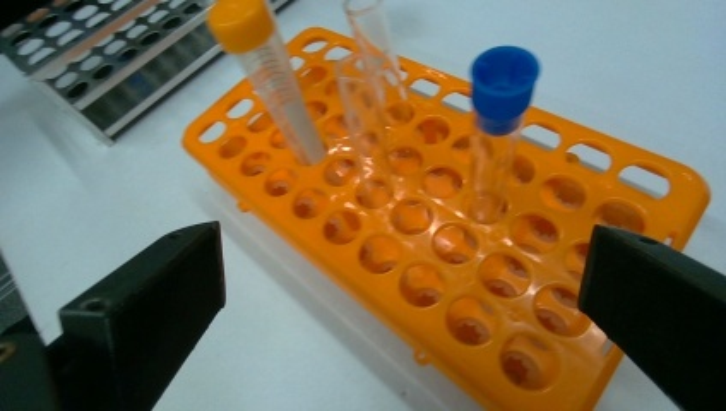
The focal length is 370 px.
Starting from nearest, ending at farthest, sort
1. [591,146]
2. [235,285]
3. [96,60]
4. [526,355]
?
1. [526,355]
2. [591,146]
3. [235,285]
4. [96,60]

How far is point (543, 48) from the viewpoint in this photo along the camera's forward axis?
0.270 m

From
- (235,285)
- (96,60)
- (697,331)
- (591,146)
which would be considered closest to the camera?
(697,331)

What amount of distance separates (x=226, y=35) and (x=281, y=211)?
0.270 feet

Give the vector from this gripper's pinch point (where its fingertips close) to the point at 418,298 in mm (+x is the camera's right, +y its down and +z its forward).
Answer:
(13, 31, 35)

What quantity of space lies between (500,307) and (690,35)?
253mm

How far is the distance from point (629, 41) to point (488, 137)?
232 millimetres

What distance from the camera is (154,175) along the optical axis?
0.933ft

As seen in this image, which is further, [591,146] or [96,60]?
[96,60]

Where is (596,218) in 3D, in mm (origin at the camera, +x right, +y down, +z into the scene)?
(95, 5, 151)

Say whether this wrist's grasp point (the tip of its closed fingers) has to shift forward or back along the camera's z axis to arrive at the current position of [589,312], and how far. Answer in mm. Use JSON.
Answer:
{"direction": "back", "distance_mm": 25}

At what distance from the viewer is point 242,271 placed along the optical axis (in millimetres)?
224

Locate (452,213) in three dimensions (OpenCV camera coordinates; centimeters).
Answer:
(3.9, 0.3, 16.0)

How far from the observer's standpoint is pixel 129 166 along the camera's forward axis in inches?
11.66

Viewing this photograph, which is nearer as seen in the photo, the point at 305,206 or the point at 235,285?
the point at 305,206

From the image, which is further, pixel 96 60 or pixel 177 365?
pixel 96 60

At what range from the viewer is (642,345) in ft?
0.242

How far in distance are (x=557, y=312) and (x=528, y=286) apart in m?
0.013

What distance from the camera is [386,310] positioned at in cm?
14.7

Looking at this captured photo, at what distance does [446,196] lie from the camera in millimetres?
167

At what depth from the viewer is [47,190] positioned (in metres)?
0.301

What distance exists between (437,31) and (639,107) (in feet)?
0.518

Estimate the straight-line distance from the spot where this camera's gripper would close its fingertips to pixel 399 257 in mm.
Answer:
46

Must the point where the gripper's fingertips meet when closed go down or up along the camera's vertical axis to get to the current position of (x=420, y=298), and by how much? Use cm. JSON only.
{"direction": "down", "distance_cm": 3.1}

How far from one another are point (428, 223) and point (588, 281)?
0.081 m

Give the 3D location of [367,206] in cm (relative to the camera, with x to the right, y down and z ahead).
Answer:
(0.2, 0.1, 17.3)

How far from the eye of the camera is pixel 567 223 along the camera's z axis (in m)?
0.149
